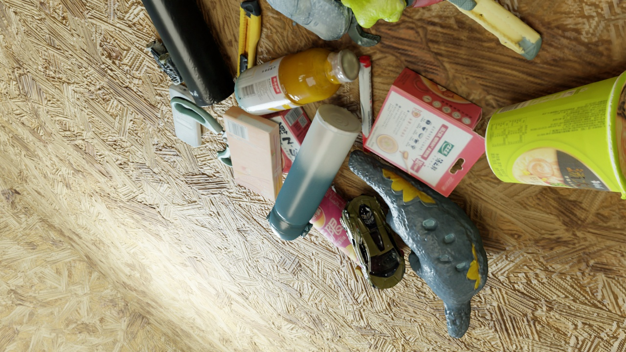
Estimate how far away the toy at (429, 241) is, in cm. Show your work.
Edges: (354, 150), (465, 333)
Physical span parallel to the image plane: about 30.7 cm
Apparent span = sqrt((465 - 354)^2 + (333 - 150)^2) = 214 px
Focal length: about 450 px
Distance = focal length * physical span / apparent span = 450 * 30.7 / 214 = 64.6 cm
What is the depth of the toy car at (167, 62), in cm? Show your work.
Edges: (152, 41), (179, 84)
Physical span parallel to the image plane: about 8.1 cm
Apparent span = sqrt((179 - 152)^2 + (84 - 41)^2) = 51 px
Distance = focal length * physical span / apparent span = 450 * 8.1 / 51 = 71.5 cm
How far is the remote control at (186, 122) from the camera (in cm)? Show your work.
Edges: (181, 85), (190, 145)
Physical span parallel to the image plane: about 11.3 cm
Apparent span = sqrt((190 - 181)^2 + (145 - 85)^2) = 61 px
Distance = focal length * physical span / apparent span = 450 * 11.3 / 61 = 83.4 cm
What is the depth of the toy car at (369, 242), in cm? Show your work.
Edges: (355, 197), (391, 287)
Physical span parallel to the image plane: about 15.2 cm
Apparent span = sqrt((391 - 355)^2 + (287 - 197)^2) = 97 px
Distance = focal length * physical span / apparent span = 450 * 15.2 / 97 = 70.5 cm
